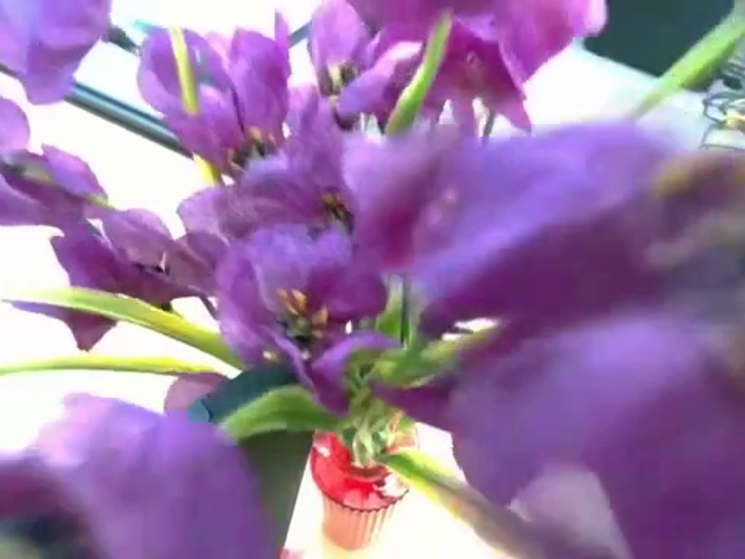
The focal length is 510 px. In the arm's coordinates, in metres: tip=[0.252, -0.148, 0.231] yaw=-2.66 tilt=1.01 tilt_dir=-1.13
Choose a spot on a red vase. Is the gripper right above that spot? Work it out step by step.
Red vase: at (351, 530)
Where the gripper would land: (397, 544)
Gap right in the image ≈ -0.026 m
Gap up in the image ≈ 0.000 m
Image right, in the arm's axes = (cos(yaw), sin(yaw)) = (cos(-2.66), sin(-2.66)) = (-0.886, -0.463)
Image up, in the arm's axes = (-sin(yaw), cos(yaw)) = (0.463, -0.886)
Move = gap right * image right + gap up * image up = -0.026 * (-0.886, -0.463) + 0.000 * (0.463, -0.886) = (0.023, 0.012) m
Goal = tip + move = (0.252, -0.148) + (0.023, 0.012) = (0.275, -0.136) m
Length of the move = sqrt(0.023^2 + 0.012^2) = 0.026 m
Lined up (within 0.02 m)? 0.026 >= 0.02, so no
